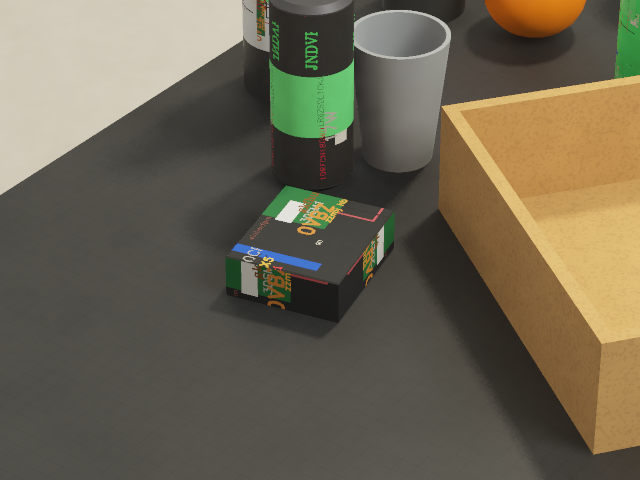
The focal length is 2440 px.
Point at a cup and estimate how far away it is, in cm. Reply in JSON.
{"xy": [399, 86], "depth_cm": 153.5}
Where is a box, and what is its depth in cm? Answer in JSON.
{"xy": [310, 253], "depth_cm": 145.0}
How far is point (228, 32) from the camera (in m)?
3.11
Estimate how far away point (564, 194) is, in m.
1.55
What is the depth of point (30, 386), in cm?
138.8
